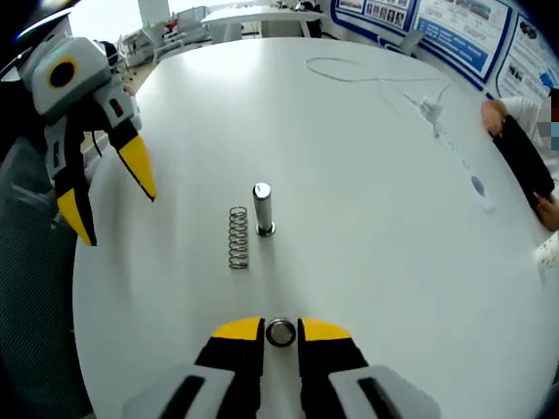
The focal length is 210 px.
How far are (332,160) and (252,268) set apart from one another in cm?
14.4

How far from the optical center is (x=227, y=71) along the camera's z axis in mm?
354

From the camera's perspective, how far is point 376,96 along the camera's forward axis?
31.4cm

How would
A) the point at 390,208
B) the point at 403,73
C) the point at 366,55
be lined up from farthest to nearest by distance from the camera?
the point at 366,55 → the point at 403,73 → the point at 390,208

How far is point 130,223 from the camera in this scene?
17.9 cm

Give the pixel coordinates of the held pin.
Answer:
(279, 332)

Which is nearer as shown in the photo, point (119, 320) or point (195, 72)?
point (119, 320)

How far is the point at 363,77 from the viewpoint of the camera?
35.8 cm

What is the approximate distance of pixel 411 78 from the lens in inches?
16.29

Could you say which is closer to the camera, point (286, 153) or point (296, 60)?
point (286, 153)

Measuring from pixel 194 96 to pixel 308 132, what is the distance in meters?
0.22

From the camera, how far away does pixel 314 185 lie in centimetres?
20.3

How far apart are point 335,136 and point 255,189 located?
16.6cm

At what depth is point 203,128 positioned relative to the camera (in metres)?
0.25

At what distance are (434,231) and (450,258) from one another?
0.04 metres

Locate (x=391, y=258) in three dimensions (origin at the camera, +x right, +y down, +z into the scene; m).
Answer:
(0.103, 0.044, 0.165)

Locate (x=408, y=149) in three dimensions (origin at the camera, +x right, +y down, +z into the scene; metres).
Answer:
(0.180, -0.087, 0.241)

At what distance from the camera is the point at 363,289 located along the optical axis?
0.15 metres
